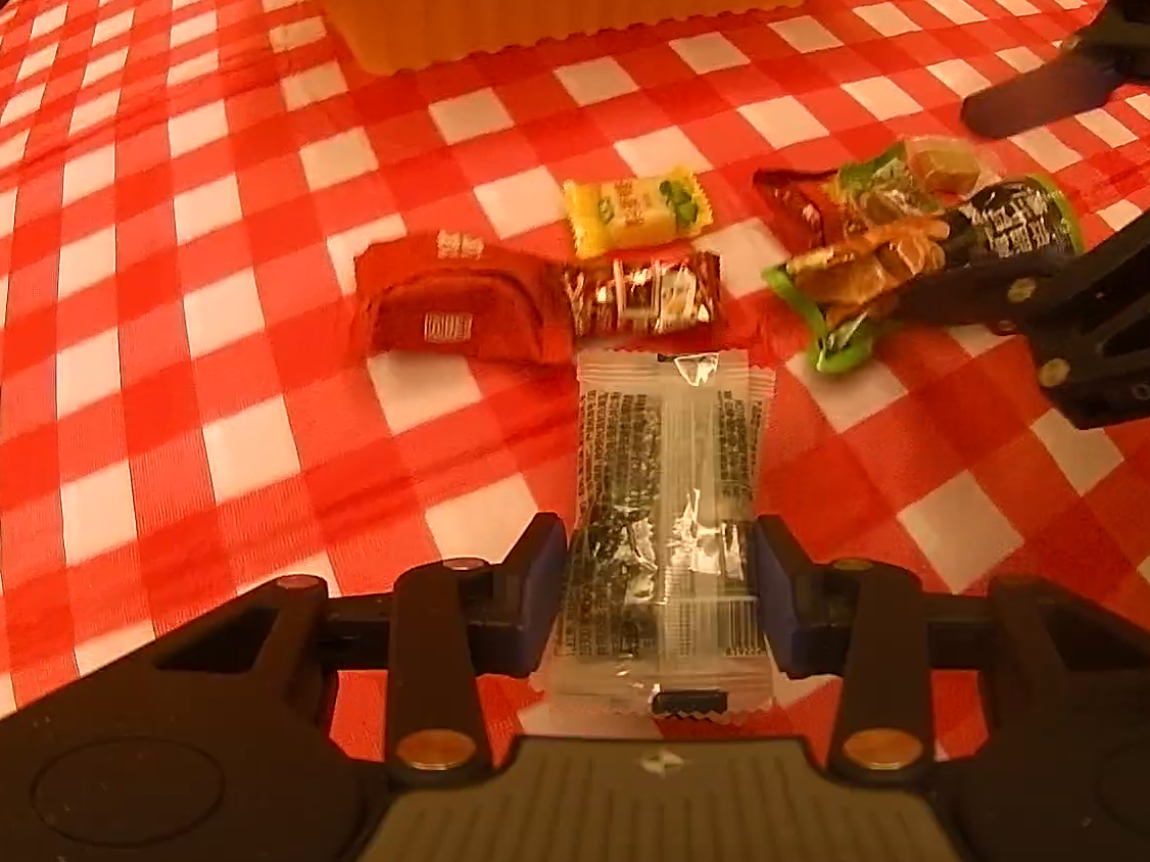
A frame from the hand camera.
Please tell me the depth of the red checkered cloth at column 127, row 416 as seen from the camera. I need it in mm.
194 mm
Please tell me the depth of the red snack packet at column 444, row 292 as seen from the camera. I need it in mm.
199 mm
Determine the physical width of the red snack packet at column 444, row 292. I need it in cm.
3.4 cm
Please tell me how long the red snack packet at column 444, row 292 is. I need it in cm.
5.8 cm
